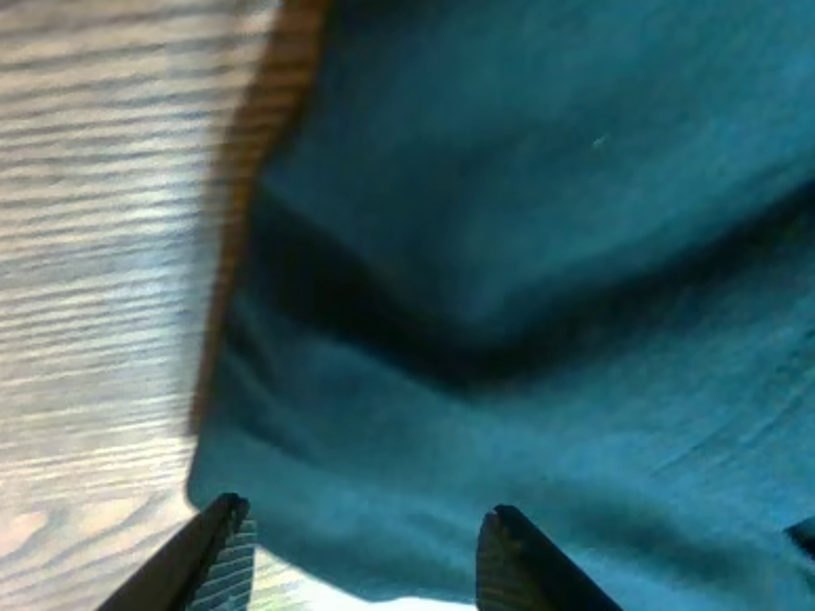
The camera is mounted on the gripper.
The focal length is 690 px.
whats the distance to the cloth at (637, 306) from the gripper fingers
4.1 inches.

